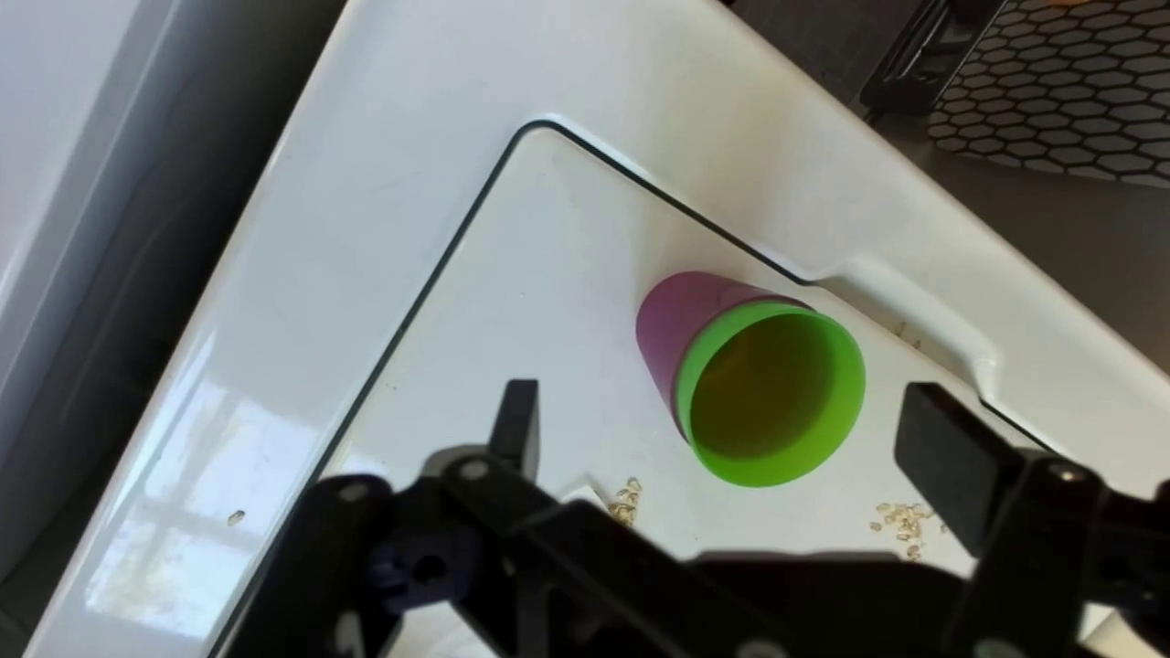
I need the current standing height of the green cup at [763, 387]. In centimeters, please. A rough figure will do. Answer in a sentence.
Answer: I'd say 10cm.
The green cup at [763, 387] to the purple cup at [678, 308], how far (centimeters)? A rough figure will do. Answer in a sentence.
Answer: The distance is about 6cm.
